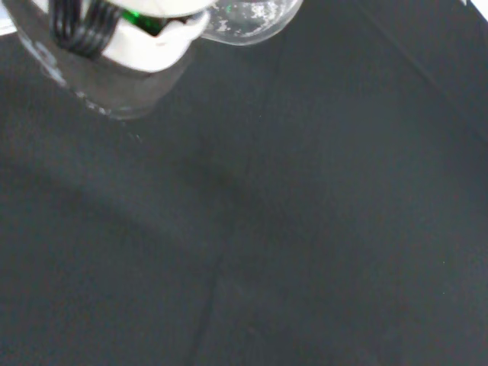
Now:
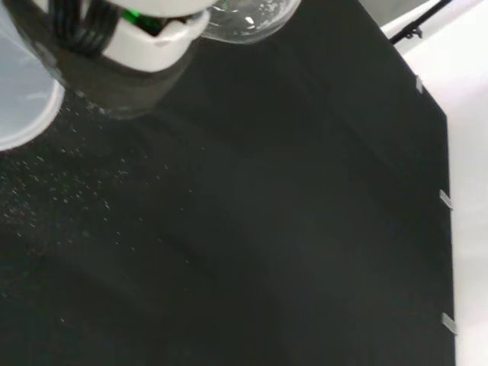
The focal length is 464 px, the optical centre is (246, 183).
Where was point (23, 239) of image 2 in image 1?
[50, 175]
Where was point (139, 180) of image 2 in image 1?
[169, 108]
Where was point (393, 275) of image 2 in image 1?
[447, 202]
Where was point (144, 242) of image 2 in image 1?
[181, 176]
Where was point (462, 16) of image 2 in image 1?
out of view
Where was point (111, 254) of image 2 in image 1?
[147, 189]
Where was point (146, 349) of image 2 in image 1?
[194, 286]
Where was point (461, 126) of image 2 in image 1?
out of view
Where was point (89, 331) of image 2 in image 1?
[132, 270]
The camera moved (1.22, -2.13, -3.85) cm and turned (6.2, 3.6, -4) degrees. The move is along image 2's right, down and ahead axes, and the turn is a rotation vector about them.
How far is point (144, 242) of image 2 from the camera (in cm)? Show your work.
Match in image 1: (181, 176)
Lens distortion: small
Corrected for the turn = (181, 176) rotated by (-6.2, -3.6, 4) degrees = (150, 221)
Parallax in y = 221 - 242 = -21 px
Pixels from centre = 221 - 183 = 38 px
Depth = (focal length * move down - pixels from centre * move ahead) / parallax = (464 * (-2.13) - 38 * (-3.85)) / (-21) = (-988.32 - (-146.3)) / (-21) = -842.02 / (-21) = 40.1 cm
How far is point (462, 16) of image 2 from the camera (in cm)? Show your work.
Match in image 1: out of view, so can't triangulate
Depth by eye ~ 113.1 cm
